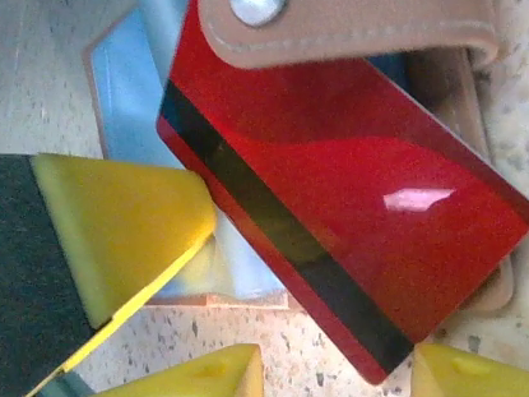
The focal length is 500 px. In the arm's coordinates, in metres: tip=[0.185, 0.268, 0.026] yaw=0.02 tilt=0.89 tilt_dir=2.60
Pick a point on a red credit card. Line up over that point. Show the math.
Red credit card: pixel (376, 217)
Going straight down, the gripper lands at: (362, 360)
Error right in the image: about 0.007 m
Error up in the image: about 0.029 m
Image right, in the arm's axes = (cos(yaw), sin(yaw)) = (cos(0.02), sin(0.02)) = (1.000, 0.020)
Image up, in the arm's axes = (-sin(yaw), cos(yaw)) = (-0.020, 1.000)
Move = error right * image right + error up * image up = 0.007 * (1.000, 0.020) + 0.029 * (-0.020, 1.000) = (0.006, 0.029) m
Goal = tip + move = (0.185, 0.268) + (0.006, 0.029) = (0.191, 0.297) m
Length of the move = sqrt(0.006^2 + 0.029^2) = 0.030 m
Lined up already (within 0.02 m)? 0.030 >= 0.02, so no
